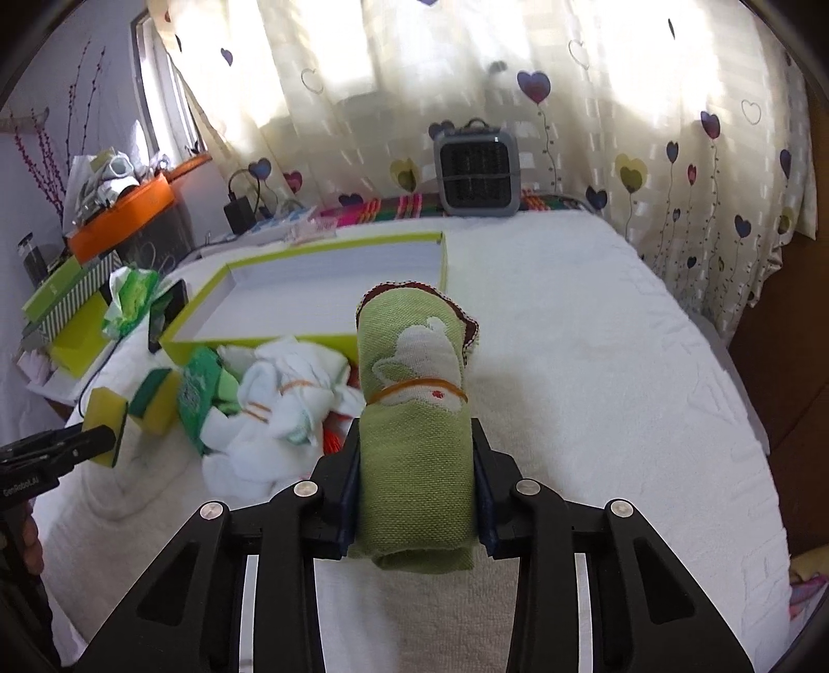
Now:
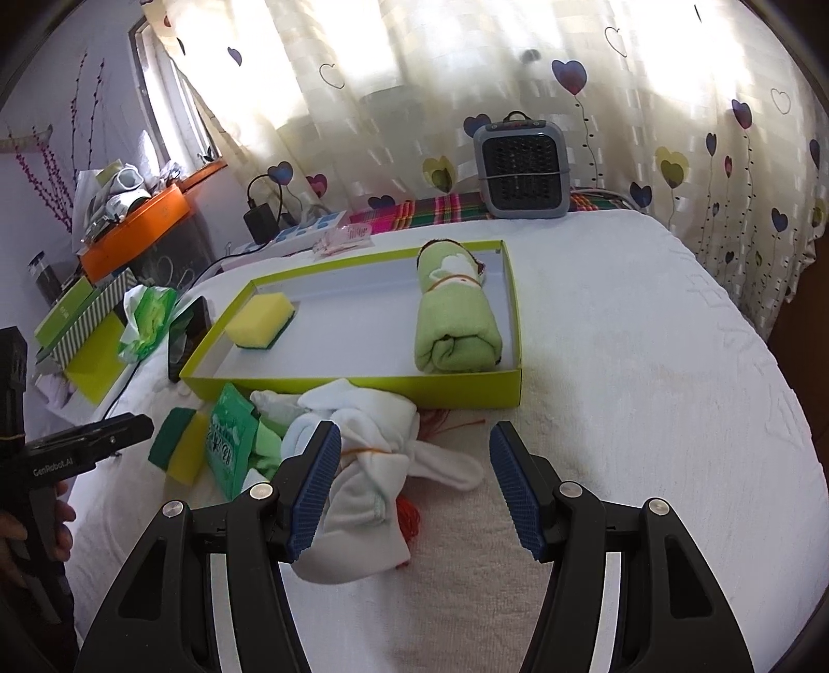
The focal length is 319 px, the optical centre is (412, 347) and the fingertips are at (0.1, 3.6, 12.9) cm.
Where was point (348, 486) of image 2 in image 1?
[283, 411]
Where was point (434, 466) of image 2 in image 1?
[353, 406]
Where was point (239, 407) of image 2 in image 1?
[208, 359]
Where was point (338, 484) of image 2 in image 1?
[276, 411]
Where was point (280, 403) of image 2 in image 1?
[240, 352]
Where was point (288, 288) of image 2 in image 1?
[258, 271]
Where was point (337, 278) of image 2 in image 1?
[301, 263]
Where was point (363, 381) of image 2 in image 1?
[306, 337]
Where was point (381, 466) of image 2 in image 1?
[309, 397]
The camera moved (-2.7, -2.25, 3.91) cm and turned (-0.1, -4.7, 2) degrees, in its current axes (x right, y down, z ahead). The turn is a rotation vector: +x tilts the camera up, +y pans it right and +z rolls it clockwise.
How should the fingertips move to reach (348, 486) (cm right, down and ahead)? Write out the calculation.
Same point in image 1: (283, 411)
Lens distortion: too large to triangulate
Depth ≈ 11.7 cm
Right of the camera ≈ -2.5 cm
Down from the camera ≈ 5.6 cm
From the fingertips = (right, down, depth) − fingertips = (-2.5, 5.6, 11.7) − (0.1, 3.6, 12.9) = (-2.6, 2.0, -1.2) cm
If I closed now, would that point be between the fingertips? maybe
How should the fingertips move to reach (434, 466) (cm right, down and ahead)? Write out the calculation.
Same point in image 1: (353, 406)
Lens distortion: small
Corrected for the turn = (353, 406) rotated by (0.1, 4.7, -2) degrees = (382, 406)
Disparity in y = 406 − 466 = -60 px
Pixels from centre = 406 − 347 = 59 px
Depth = (focal length × move down − pixels from centre × move ahead) ÷ disparity = (319 × (-2.25) − 59 × 3.91) ÷ (-60) = (-717.75 − 230.69) ÷ (-60) = -948.44 ÷ (-60) = 15.8 cm
Right of the camera ≈ 1.1 cm
Down from the camera ≈ 6.2 cm
From the fingertips = (right, down, depth) − fingertips = (1.1, 6.2, 15.8) − (0.1, 3.6, 12.9) = (1.0, 2.6, 2.9) cm
If I closed now, would that point be between the fingertips? no
